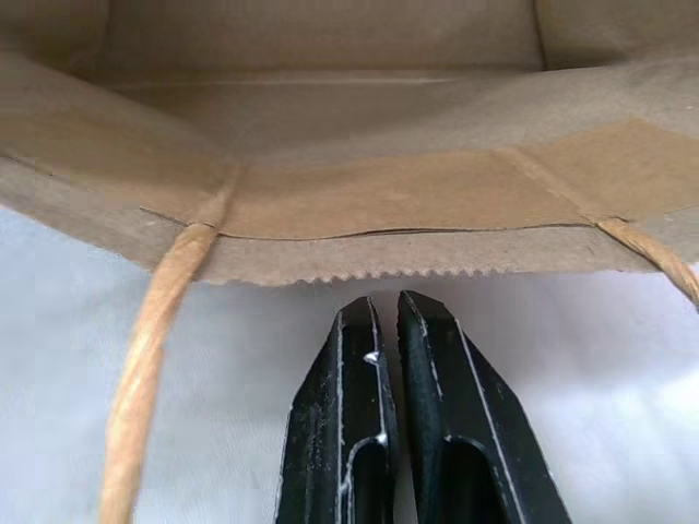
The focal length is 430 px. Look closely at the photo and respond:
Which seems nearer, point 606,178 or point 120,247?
point 120,247

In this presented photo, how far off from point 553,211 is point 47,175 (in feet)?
0.315

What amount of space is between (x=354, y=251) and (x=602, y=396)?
2.66 inches

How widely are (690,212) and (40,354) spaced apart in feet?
0.472

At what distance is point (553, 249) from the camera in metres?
0.080

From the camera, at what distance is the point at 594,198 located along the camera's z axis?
0.094 metres

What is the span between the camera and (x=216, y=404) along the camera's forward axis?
3.60 inches

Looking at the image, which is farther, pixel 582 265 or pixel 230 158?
pixel 230 158

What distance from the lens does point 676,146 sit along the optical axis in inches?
4.19

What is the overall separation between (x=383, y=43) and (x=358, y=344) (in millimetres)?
144

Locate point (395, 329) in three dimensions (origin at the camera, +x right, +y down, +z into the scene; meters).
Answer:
(0.010, 0.013, 0.085)

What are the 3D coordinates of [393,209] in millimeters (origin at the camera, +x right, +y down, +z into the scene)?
(10, -11, 89)

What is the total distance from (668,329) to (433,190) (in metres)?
0.068

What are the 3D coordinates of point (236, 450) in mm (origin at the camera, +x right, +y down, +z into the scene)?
(-22, 38, 86)

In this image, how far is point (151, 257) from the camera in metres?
0.072

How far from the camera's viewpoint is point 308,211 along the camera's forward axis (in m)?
0.090

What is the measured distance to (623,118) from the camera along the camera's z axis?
0.125 metres

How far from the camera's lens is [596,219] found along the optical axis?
0.087 m

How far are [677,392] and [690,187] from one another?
4.6 centimetres

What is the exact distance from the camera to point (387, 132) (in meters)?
0.140
